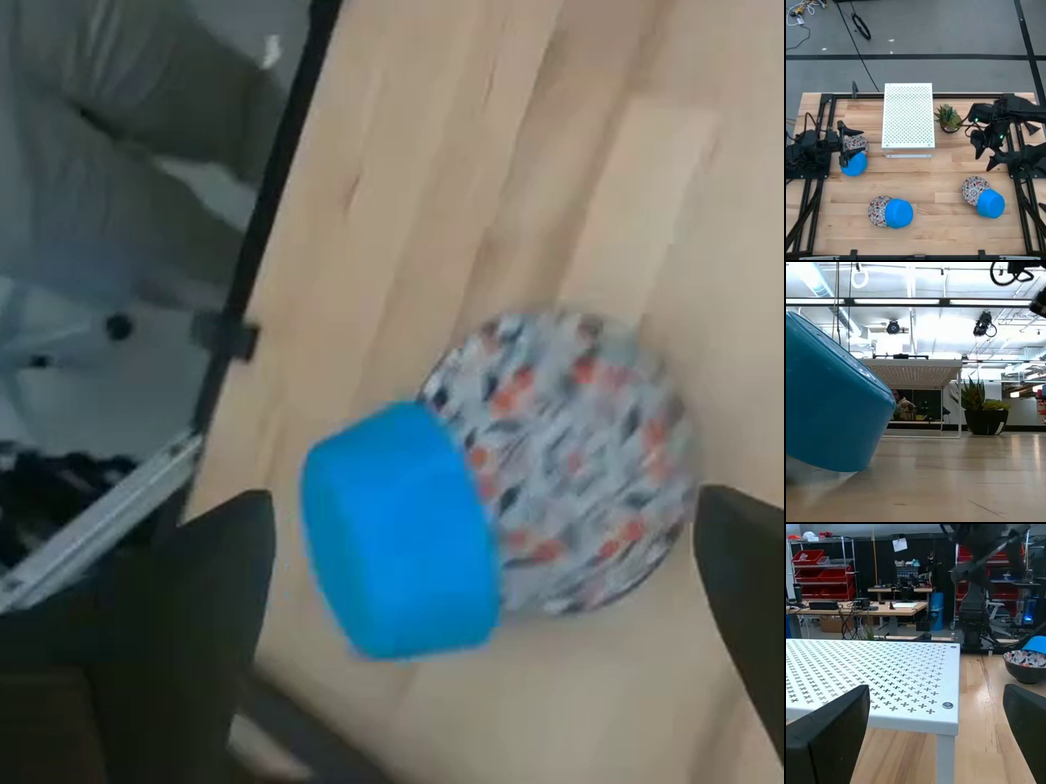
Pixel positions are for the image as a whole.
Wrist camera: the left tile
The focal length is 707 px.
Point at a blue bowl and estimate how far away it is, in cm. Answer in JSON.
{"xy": [399, 559], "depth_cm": 27.0}
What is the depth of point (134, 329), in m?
1.86
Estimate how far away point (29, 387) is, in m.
2.09
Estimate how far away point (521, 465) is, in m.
0.29
